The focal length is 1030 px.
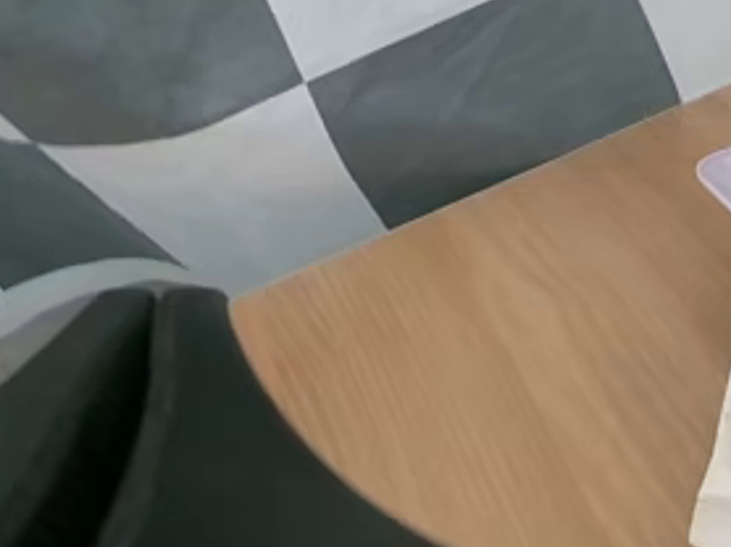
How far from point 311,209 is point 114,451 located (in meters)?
0.395

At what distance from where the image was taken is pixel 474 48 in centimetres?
46.7

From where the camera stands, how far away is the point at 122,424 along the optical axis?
0.102m

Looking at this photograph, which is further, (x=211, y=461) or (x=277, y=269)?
(x=277, y=269)

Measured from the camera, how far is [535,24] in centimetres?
46.6

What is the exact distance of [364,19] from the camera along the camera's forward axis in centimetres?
45.8

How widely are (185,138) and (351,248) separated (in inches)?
3.65

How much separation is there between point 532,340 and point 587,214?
0.247ft

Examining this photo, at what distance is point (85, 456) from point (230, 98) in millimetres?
386

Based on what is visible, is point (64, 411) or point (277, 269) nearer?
point (64, 411)

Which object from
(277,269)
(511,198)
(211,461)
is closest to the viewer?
(211,461)

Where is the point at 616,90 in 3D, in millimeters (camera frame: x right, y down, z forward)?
(115, -85, 476)

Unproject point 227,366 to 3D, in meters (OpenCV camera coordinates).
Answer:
(-0.015, 0.010, 0.109)

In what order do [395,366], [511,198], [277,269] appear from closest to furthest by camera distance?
1. [395,366]
2. [511,198]
3. [277,269]

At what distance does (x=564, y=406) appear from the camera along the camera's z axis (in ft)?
1.192

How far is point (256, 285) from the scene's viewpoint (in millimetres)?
512

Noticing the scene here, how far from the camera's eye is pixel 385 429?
1.261 ft

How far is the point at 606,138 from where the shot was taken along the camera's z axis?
1.577 ft

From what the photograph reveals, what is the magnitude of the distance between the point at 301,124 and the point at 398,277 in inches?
3.31

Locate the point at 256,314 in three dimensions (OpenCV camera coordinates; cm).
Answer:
(-5.0, 1.8, 47.0)

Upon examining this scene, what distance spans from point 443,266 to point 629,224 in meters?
0.079

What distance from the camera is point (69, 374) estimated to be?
102 millimetres
